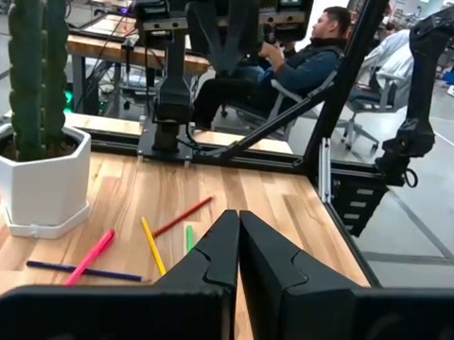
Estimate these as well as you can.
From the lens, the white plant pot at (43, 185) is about 42.9 cm away.
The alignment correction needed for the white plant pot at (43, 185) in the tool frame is 25.2 cm to the left and 10.8 cm down.
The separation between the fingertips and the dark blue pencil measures 40.5 cm.
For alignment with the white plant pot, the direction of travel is left.
